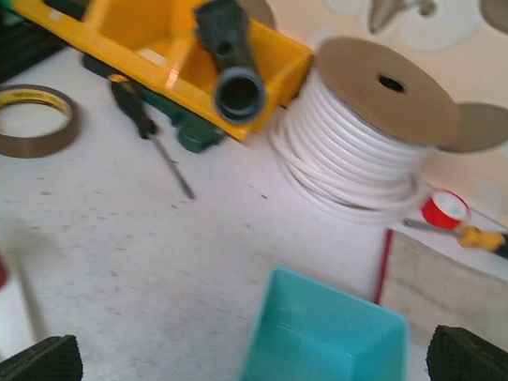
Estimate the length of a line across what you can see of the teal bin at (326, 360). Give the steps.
Actual size ≈ 11.7 cm
Edges: (245, 359), (406, 362)
Size in pixels = √((406 - 245)² + (362 - 359)²) = 161 px
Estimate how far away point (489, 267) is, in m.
0.425
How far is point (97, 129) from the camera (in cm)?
40.7
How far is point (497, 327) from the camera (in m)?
0.344
